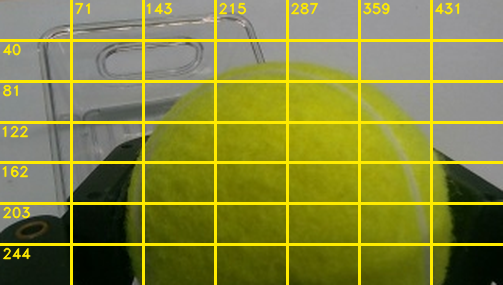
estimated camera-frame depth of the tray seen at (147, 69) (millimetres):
241
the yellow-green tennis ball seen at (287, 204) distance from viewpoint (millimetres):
57
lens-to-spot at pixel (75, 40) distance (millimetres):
162
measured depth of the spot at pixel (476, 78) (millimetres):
313
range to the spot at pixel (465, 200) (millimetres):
79
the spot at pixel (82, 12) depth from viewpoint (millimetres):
252
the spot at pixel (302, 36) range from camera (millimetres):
287
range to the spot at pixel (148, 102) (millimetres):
232
